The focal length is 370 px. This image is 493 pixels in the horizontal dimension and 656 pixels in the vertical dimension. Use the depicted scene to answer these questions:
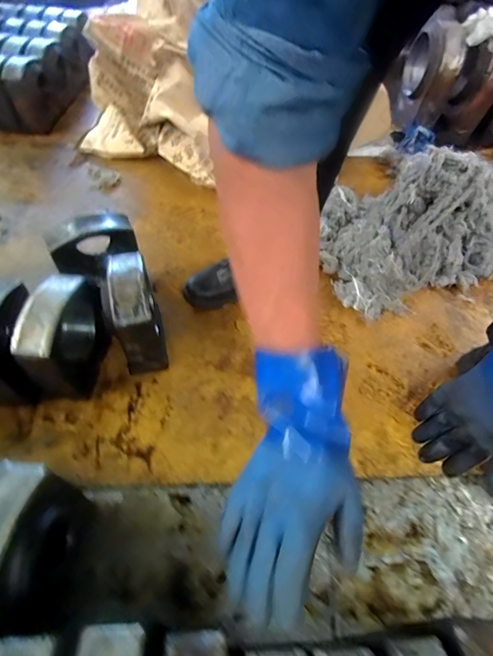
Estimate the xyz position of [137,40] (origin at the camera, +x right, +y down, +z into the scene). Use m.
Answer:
(-0.307, -0.808, 1.031)

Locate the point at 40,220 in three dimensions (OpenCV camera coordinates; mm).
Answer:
(-553, -290, 986)

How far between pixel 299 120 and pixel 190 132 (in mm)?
888

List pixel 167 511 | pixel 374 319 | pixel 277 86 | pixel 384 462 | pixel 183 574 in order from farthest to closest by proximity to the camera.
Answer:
pixel 374 319, pixel 384 462, pixel 167 511, pixel 183 574, pixel 277 86

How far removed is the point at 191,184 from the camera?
43.00 inches

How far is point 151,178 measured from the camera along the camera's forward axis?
1.112 metres

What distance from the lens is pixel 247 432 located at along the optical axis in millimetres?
652

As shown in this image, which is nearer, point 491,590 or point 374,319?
point 491,590

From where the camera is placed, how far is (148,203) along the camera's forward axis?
1.049 m

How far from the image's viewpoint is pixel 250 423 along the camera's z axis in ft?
2.163

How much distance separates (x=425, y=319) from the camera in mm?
856

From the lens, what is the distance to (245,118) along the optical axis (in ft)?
0.727

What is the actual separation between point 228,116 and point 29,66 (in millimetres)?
1424

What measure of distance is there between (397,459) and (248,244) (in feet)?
1.774

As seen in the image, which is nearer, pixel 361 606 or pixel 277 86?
pixel 277 86

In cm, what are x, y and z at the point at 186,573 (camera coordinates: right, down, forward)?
(-8.7, 35.5, 52.6)

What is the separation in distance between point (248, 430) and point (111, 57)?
3.666 ft

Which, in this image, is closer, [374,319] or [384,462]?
[384,462]

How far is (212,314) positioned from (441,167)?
645 mm

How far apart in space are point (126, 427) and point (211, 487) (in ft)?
0.605

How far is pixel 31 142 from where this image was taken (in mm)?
1251

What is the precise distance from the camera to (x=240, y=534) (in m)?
0.334

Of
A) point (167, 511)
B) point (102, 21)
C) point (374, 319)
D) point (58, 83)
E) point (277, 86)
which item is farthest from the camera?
point (58, 83)
